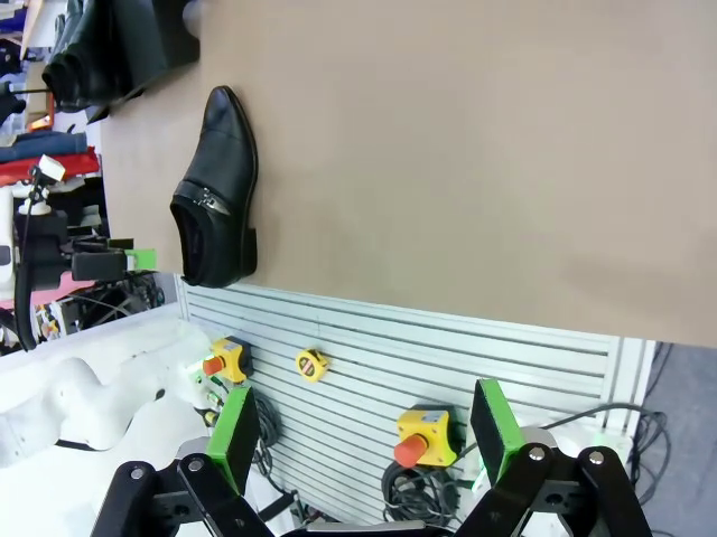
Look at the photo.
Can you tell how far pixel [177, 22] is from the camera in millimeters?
510 millimeters
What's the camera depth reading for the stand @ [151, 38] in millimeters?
504 millimeters
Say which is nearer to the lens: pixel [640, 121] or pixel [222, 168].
pixel [640, 121]
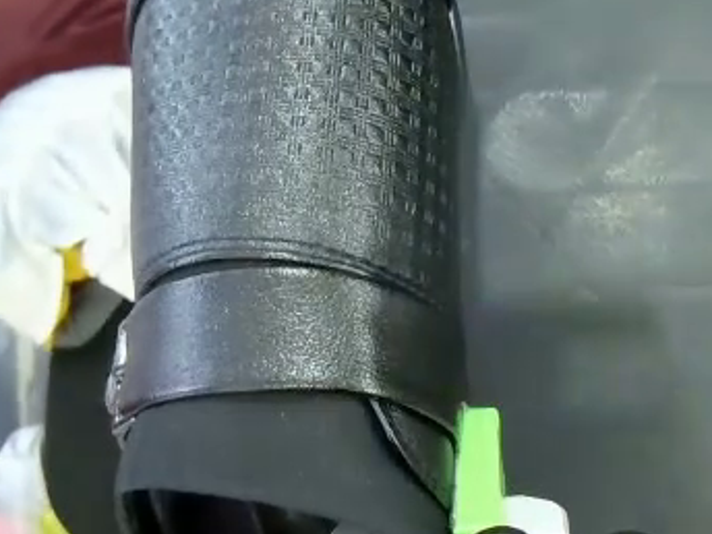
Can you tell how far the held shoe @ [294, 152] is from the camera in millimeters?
127 millimeters
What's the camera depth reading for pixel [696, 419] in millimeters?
226 millimeters
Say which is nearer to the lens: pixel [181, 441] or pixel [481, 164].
pixel [181, 441]
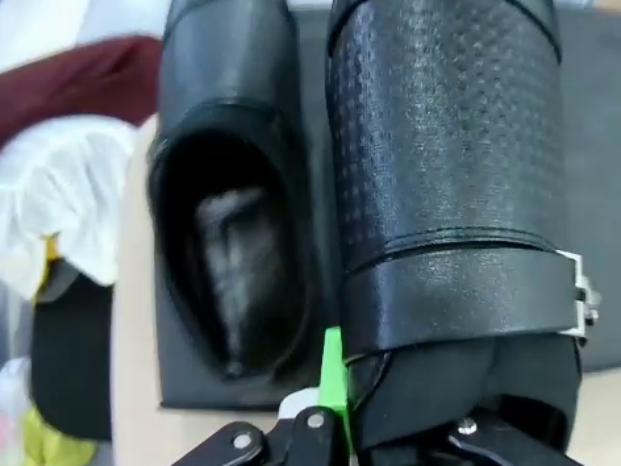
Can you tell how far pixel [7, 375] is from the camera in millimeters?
1071 millimeters
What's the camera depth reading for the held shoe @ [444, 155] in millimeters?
104 millimeters
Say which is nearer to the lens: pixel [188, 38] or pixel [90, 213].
pixel [188, 38]
